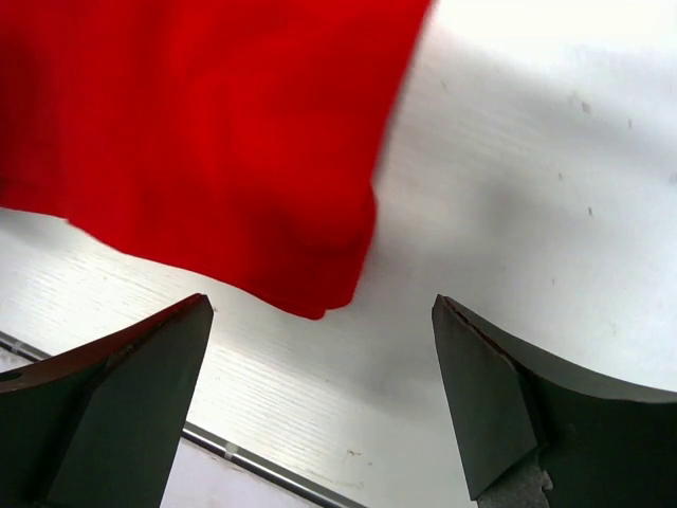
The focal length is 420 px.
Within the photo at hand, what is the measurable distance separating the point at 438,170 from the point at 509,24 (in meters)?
0.049

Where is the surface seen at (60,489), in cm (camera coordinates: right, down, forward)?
(-5.0, 4.1, 7.3)

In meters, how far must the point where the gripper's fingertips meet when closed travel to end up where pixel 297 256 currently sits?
0.034

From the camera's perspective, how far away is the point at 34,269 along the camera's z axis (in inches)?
9.23

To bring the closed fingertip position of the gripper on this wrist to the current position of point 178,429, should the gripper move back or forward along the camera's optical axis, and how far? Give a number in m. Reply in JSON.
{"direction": "back", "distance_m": 0.028}

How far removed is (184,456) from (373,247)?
210mm

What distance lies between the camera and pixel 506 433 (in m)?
0.088

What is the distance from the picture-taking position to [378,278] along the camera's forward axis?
178 mm

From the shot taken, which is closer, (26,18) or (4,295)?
(26,18)

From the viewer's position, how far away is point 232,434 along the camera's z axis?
25.9 centimetres

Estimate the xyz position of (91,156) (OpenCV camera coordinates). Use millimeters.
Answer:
(-109, -46, 180)

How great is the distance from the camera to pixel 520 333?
172 mm

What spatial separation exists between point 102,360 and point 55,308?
20.0 centimetres

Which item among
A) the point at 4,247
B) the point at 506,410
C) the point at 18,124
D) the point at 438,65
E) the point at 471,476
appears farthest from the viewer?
the point at 4,247

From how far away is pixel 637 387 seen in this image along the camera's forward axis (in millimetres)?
74

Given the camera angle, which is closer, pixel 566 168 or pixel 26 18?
pixel 566 168

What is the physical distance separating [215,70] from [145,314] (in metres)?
0.141

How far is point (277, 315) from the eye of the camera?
7.97 inches

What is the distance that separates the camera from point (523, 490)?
81mm

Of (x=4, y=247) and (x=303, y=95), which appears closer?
(x=303, y=95)

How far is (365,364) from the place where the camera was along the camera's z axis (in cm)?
20.2

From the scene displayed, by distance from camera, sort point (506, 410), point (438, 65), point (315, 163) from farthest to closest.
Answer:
point (315, 163)
point (438, 65)
point (506, 410)

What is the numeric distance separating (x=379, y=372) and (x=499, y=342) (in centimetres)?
11.0

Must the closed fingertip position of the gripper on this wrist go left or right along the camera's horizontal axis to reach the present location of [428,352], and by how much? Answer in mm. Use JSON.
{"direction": "right", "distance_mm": 47}

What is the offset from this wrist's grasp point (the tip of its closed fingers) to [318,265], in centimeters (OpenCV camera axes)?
(-0.2, -1.5, 2.7)

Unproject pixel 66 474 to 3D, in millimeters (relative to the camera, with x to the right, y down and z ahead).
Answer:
(-48, 38, 72)
